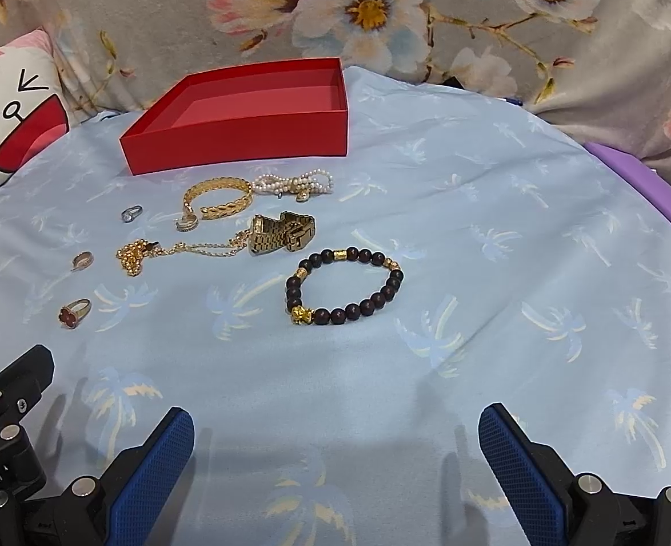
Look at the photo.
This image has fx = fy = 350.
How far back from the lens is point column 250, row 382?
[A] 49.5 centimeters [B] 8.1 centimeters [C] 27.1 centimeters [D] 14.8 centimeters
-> [D] 14.8 centimeters
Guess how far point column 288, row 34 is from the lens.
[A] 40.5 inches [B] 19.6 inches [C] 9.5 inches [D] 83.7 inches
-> [B] 19.6 inches
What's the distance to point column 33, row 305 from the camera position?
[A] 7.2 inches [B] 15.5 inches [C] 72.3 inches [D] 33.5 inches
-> [A] 7.2 inches
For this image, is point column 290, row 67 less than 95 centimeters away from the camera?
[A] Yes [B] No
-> [A] Yes
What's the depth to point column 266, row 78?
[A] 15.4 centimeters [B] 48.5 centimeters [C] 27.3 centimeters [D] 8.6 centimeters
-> [B] 48.5 centimeters
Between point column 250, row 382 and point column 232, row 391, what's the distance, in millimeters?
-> 9 millimeters.
